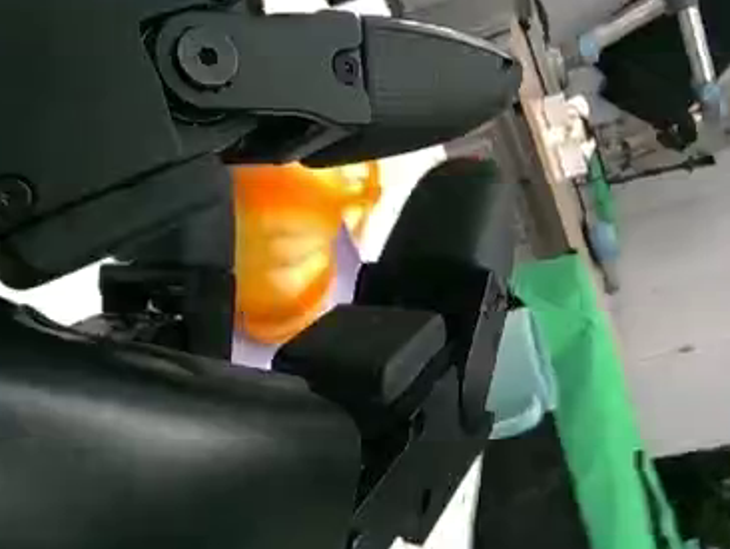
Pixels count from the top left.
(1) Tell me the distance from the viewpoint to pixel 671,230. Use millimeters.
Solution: about 2976 millimeters
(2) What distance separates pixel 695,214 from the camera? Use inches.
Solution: about 117.4 inches
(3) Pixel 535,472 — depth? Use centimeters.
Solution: about 98.1 centimeters
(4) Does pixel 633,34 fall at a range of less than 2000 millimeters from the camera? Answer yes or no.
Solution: no
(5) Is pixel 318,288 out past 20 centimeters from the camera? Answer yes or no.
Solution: yes
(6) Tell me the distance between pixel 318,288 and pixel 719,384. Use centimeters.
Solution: about 260.5 centimeters
